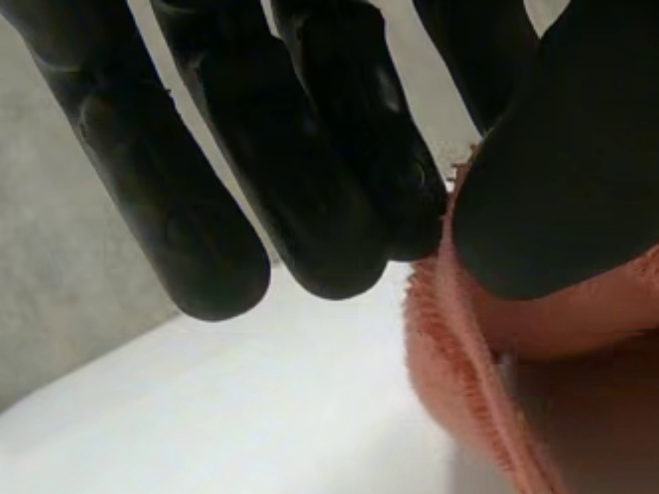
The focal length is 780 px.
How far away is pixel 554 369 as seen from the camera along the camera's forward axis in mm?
303

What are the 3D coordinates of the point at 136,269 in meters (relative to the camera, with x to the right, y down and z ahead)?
(-0.161, 0.021, 0.686)

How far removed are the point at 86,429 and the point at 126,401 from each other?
31 mm

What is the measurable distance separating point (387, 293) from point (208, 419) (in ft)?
0.43

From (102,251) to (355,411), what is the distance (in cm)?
38.1

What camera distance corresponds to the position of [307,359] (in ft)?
1.49

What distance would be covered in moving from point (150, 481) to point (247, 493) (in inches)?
3.43

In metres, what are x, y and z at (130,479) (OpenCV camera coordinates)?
(-0.106, 0.125, 0.425)

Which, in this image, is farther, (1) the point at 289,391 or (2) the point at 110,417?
(2) the point at 110,417

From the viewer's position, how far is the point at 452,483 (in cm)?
27.1

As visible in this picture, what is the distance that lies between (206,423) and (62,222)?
29.7cm

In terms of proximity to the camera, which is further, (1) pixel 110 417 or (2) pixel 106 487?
(1) pixel 110 417

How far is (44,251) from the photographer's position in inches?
26.54

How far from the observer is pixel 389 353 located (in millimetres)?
402

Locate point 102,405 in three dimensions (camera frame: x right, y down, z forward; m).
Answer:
(-0.160, 0.114, 0.572)

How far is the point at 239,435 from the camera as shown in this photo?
1.327 ft

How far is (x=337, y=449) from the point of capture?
13.33 inches

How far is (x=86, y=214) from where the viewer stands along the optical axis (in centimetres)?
67.1

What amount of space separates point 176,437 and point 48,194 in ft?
0.98

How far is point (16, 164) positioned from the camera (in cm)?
65.6
